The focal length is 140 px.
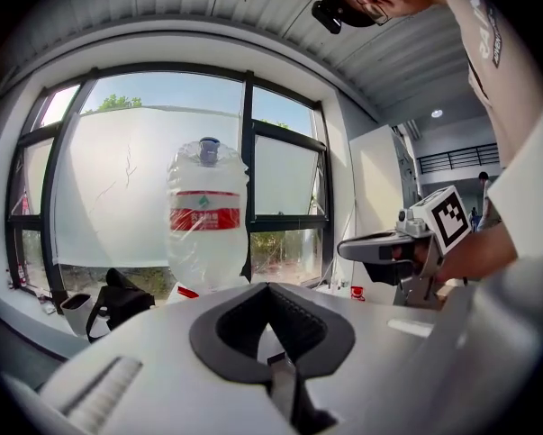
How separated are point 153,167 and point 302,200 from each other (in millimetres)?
1280

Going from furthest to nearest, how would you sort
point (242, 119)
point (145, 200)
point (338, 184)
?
point (338, 184), point (242, 119), point (145, 200)

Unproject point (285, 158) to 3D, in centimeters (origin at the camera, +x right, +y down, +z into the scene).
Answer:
(13.6, -55.3, 122.0)

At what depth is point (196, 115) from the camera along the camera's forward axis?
0.868 meters

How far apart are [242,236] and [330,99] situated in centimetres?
192.3

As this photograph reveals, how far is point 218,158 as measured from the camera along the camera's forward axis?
1.155 ft

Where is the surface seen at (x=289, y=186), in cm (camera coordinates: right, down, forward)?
(16.7, -28.6, 124.1)

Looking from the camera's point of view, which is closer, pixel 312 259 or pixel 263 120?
pixel 263 120

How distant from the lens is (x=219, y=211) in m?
0.334

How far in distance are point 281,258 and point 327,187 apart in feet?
2.897

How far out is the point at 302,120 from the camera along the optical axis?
1.368 metres

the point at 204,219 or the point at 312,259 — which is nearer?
the point at 204,219

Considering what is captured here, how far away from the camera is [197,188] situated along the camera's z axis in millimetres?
312

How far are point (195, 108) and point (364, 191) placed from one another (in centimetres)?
161.2

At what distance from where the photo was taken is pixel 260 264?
3.722 ft

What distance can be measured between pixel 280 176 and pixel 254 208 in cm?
40.8

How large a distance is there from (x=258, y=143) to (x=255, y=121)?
0.662 ft

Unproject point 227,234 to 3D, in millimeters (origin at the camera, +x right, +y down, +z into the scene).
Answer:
(-118, 46, 351)

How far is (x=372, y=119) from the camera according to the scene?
5.591 ft

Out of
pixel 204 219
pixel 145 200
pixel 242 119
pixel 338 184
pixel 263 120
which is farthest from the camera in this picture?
pixel 338 184

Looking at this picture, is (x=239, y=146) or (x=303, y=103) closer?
(x=239, y=146)

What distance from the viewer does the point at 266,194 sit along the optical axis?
3.662 ft

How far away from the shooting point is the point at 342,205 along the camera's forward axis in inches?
50.37
